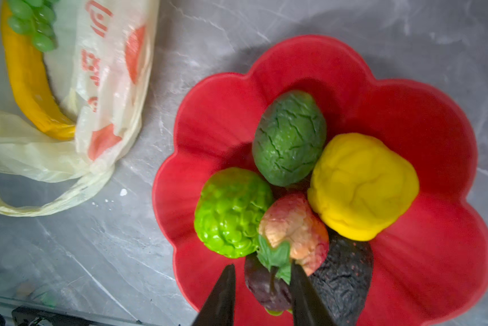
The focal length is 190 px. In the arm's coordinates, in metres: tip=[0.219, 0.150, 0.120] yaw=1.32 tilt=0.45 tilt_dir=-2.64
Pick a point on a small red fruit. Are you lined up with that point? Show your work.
Small red fruit: at (296, 227)
Going straight down, the gripper lands at: (273, 241)
Error right in the picture ≈ 0.015 m
Error up in the picture ≈ 0.008 m
Picture right, in the arm's axes = (cos(yaw), sin(yaw)) = (cos(1.32), sin(1.32)) = (0.248, 0.969)
Picture up, in the arm's axes = (-sin(yaw), cos(yaw)) = (-0.969, 0.248)
Move = error right × picture right + error up × picture up = 0.015 × (0.248, 0.969) + 0.008 × (-0.969, 0.248) = (-0.004, 0.017) m
New position = tip + move = (0.219, 0.150) + (-0.004, 0.017) = (0.215, 0.167) m
Length of the move = √((-0.004)² + 0.017²) = 0.017 m
Lined up (within 0.02 m)? 0.017 < 0.02, so yes
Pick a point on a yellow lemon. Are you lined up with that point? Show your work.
Yellow lemon: at (363, 186)
Going straight down, the gripper lands at: (273, 241)
Error right in the picture ≈ 0.052 m
Error up in the picture ≈ 0.034 m
Picture right, in the arm's axes = (cos(yaw), sin(yaw)) = (cos(1.32), sin(1.32)) = (0.248, 0.969)
Picture up, in the arm's axes = (-sin(yaw), cos(yaw)) = (-0.969, 0.248)
Move = error right × picture right + error up × picture up = 0.052 × (0.248, 0.969) + 0.034 × (-0.969, 0.248) = (-0.020, 0.059) m
New position = tip + move = (0.219, 0.150) + (-0.020, 0.059) = (0.199, 0.209) m
Length of the move = √((-0.020)² + 0.059²) = 0.062 m
Lined up (within 0.02 m)? 0.062 ≥ 0.02, so no
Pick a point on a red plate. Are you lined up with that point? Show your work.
Red plate: at (220, 118)
Going straight down, the gripper lands at: (273, 241)
Error right in the picture ≈ -0.061 m
Error up in the picture ≈ 0.077 m
Picture right, in the arm's axes = (cos(yaw), sin(yaw)) = (cos(1.32), sin(1.32)) = (0.248, 0.969)
Picture up, in the arm's axes = (-sin(yaw), cos(yaw)) = (-0.969, 0.248)
Move = error right × picture right + error up × picture up = -0.061 × (0.248, 0.969) + 0.077 × (-0.969, 0.248) = (-0.090, -0.040) m
New position = tip + move = (0.219, 0.150) + (-0.090, -0.040) = (0.129, 0.110) m
Length of the move = √((-0.090)² + (-0.040)²) = 0.098 m
Lined up (within 0.02 m)? 0.098 ≥ 0.02, so no
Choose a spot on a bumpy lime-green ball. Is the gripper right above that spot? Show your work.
Bumpy lime-green ball: at (231, 212)
Going straight down, the gripper lands at: (273, 241)
Error right in the picture ≈ -0.034 m
Error up in the picture ≈ 0.010 m
Picture right, in the arm's axes = (cos(yaw), sin(yaw)) = (cos(1.32), sin(1.32)) = (0.248, 0.969)
Picture up, in the arm's axes = (-sin(yaw), cos(yaw)) = (-0.969, 0.248)
Move = error right × picture right + error up × picture up = -0.034 × (0.248, 0.969) + 0.010 × (-0.969, 0.248) = (-0.018, -0.030) m
New position = tip + move = (0.219, 0.150) + (-0.018, -0.030) = (0.201, 0.120) m
Length of the move = √((-0.018)² + (-0.030)²) = 0.035 m
Lined up (within 0.02 m)? 0.035 ≥ 0.02, so no
